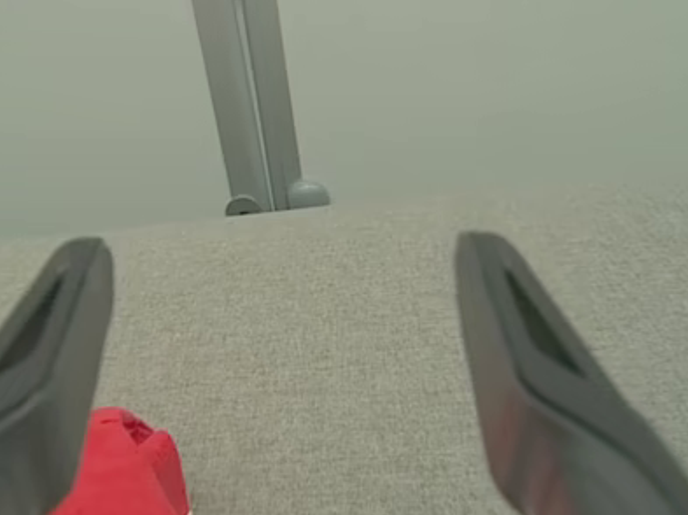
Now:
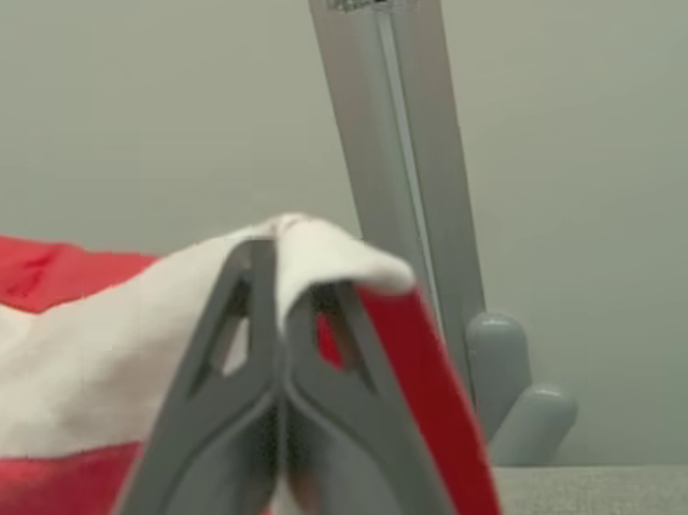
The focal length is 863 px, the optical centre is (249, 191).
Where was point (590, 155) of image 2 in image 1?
[358, 52]
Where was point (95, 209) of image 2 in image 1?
[19, 98]
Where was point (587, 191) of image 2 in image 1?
[357, 76]
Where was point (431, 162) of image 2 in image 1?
[260, 58]
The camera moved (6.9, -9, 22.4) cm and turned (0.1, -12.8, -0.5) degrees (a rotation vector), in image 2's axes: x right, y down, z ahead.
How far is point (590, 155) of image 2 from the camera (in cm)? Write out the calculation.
In image 1: (358, 52)
Lens distortion: small
With the camera's turn undone = (358, 52) rotated by (-0.1, 12.8, 0.5) degrees = (564, 48)
Shift in y = 48 - 155 = -107 px
Pixels from centre = 48 - 191 = -143 px
Depth = (focal length * move down - pixels from centre * move ahead) / shift = (863 * (-9) - (-143) * 22.4) / (-107) = (-7767 - (-3203.2)) / (-107) = -4563.8 / (-107) = 42.7 cm
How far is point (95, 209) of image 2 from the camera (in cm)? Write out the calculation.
In image 1: (19, 98)
Lens distortion: small
With the camera's turn undone = (19, 98) rotated by (-0.1, 12.8, 0.5) degrees = (218, 101)
Shift in x = 218 - 95 = 123 px
Pixels from centre = 218 - 249 = -31 px
Depth = (focal length * move right - pixels from centre * move ahead) / shift = (863 * 6.9 - (-31) * 22.4) / 123 = (5954.7 - (-694.4)) / 123 = 6649.1 / 123 = 54.1 cm
